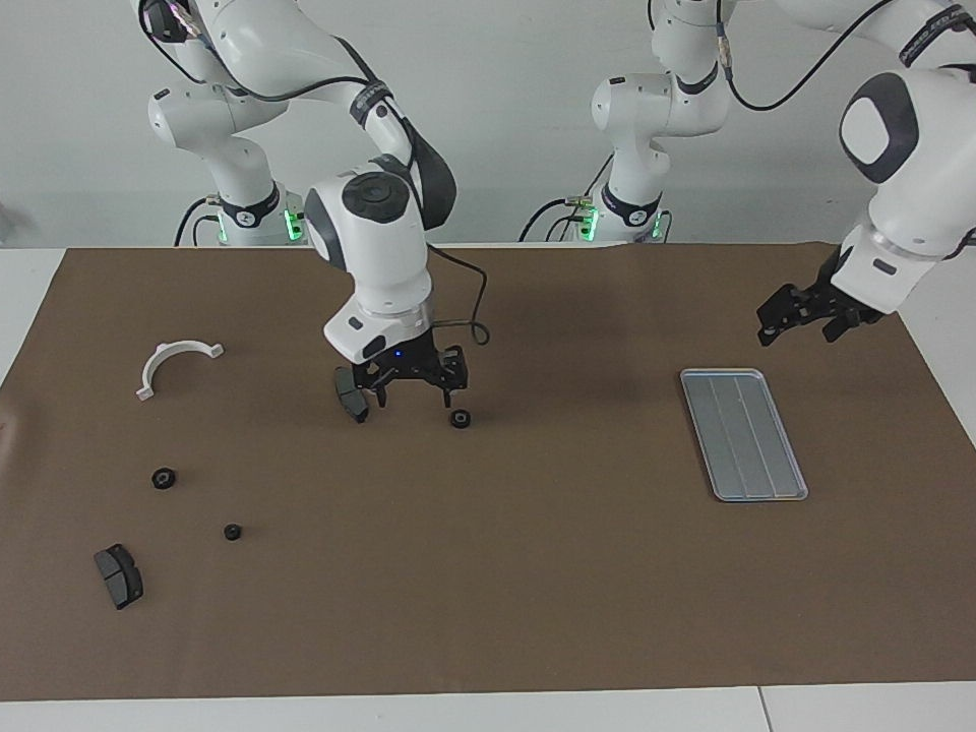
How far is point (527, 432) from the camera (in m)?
1.00
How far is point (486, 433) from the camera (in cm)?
99.4
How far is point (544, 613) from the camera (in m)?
0.84
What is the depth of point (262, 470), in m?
0.95
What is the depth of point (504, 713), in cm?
76.9
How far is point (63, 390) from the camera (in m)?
1.02
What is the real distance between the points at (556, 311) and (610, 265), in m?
0.17
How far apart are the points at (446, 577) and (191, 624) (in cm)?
34.1
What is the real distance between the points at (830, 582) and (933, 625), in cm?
13.5
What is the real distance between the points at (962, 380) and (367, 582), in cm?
106.2
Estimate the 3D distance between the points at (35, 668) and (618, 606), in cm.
75.4
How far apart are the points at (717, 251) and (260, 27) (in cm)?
93.6
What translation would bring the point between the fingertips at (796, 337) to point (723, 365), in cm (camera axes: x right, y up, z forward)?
2.5, -3.6, 27.1
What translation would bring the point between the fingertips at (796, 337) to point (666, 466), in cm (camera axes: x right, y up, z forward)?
-11.1, -19.2, 16.1
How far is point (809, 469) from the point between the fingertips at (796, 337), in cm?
27.8
